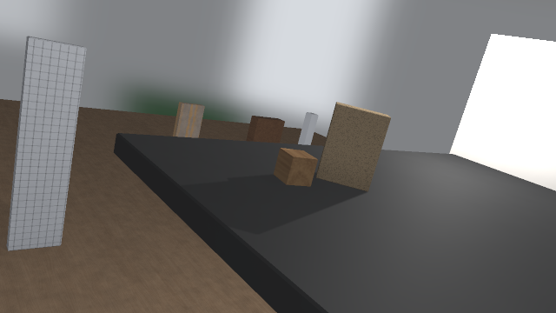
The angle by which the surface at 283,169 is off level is 90°.
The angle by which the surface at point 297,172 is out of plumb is 0°.
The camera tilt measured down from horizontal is 14°.
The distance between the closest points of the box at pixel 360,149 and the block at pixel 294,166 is 3 cm.
